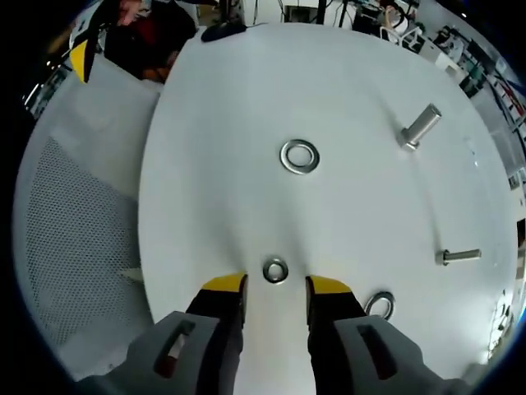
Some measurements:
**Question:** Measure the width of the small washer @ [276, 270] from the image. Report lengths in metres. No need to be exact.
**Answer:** 0.02 metres.

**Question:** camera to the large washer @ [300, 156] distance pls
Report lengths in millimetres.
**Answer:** 148 millimetres.

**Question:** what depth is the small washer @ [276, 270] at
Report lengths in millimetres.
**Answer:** 122 millimetres.

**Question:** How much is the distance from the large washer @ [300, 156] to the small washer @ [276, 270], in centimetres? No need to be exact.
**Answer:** 10 centimetres.

